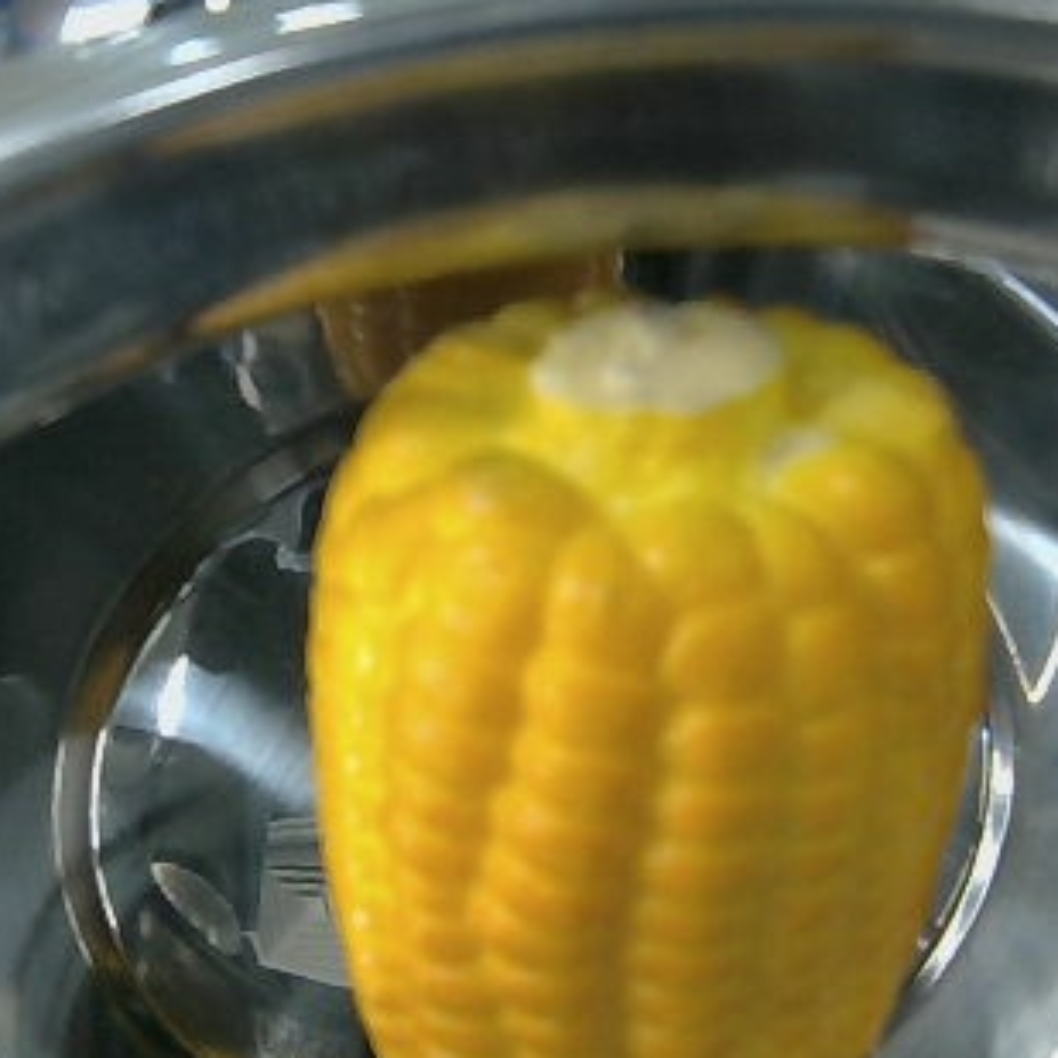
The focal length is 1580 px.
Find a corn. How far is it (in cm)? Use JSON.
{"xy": [652, 628], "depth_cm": 9.9}
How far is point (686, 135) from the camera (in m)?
0.101
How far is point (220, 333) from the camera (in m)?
0.109
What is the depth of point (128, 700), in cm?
20.7
